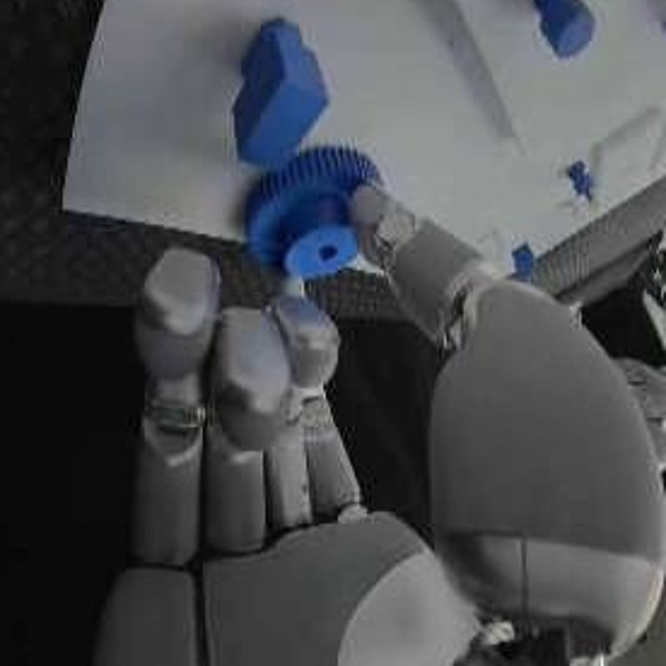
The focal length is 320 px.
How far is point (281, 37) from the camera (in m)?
0.062
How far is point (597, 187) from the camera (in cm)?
20.8
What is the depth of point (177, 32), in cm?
5.9
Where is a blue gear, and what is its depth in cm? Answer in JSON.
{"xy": [298, 223], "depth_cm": 11.6}
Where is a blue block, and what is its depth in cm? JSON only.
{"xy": [281, 95], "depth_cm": 5.9}
